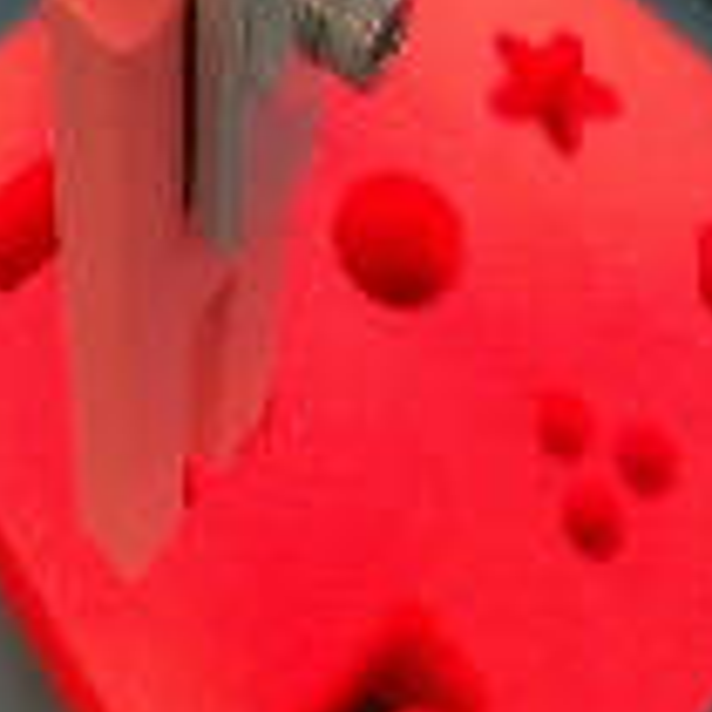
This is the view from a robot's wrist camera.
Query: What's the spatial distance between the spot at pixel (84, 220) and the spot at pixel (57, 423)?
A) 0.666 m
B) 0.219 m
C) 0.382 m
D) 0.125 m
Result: D
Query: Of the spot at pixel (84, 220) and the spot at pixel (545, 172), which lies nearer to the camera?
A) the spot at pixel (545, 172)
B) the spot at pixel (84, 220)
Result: B
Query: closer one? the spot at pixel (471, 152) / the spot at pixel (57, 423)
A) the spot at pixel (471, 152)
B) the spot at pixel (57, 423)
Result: B
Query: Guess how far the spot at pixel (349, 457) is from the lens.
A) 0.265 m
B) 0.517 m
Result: A
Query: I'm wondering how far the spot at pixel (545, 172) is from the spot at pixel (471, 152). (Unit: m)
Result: 0.021 m.
